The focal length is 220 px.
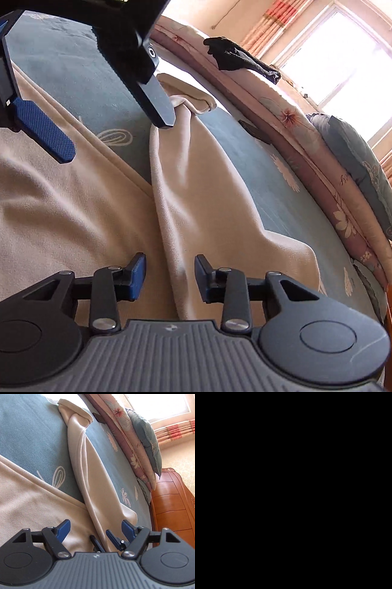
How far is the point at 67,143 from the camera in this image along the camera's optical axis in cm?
14.6

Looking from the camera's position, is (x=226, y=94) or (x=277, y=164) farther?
(x=226, y=94)

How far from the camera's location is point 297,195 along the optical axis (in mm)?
636

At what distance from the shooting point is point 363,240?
763 millimetres

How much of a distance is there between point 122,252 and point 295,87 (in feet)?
8.459

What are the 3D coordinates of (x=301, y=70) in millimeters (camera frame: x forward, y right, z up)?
(2054, 1227, 1408)

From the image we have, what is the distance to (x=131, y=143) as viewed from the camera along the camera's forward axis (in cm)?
25.5

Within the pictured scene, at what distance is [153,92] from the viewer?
110 millimetres

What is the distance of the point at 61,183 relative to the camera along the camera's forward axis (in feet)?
0.516

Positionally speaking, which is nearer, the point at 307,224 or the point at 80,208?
the point at 80,208

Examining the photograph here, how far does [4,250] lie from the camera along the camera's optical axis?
0.099m

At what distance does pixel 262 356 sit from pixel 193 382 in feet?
0.061

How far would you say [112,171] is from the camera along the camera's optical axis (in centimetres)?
20.2

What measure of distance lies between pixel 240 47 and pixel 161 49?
13.79 inches

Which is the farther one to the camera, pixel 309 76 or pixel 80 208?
pixel 309 76

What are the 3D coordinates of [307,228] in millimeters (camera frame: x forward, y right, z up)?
(513, 283, -78)

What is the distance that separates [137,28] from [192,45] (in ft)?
3.434

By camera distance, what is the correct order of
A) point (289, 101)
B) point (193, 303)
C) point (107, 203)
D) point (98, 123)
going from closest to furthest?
1. point (193, 303)
2. point (107, 203)
3. point (98, 123)
4. point (289, 101)

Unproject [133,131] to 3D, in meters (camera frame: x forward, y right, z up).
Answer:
(0.273, -0.079, 0.084)

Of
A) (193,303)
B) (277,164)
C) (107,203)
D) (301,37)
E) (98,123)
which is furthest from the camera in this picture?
(301,37)

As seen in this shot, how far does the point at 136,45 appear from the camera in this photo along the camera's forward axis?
0.265ft

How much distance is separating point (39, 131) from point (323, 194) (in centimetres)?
92.5

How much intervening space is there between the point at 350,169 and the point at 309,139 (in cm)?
20.8
